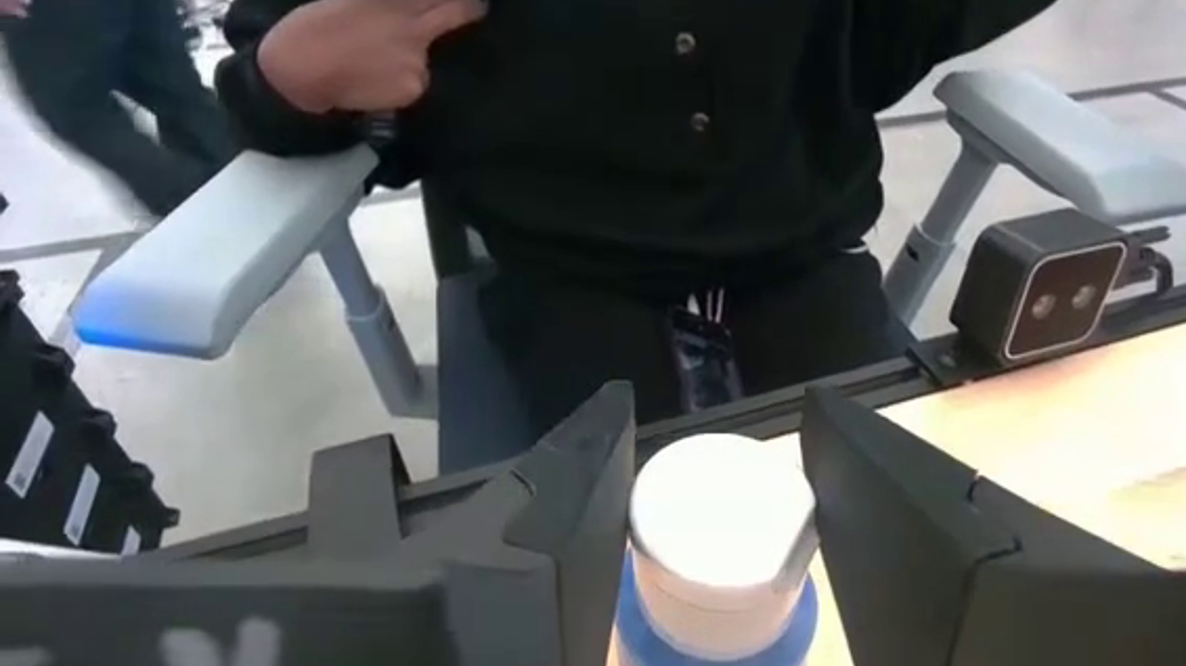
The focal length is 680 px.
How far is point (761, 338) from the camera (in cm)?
61.4
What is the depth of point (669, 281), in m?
0.61
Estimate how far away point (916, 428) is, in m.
0.24
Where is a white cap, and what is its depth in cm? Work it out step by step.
Position in the image: (723, 499)
Edges: (718, 434), (730, 658)
Size in the image = √((730 - 718)² + (658 - 434)²) = 224 px
True size ≈ 3.2 cm
Depth = focal length · true size / size in the image = 680 · 3.2 / 224 = 9.7 cm
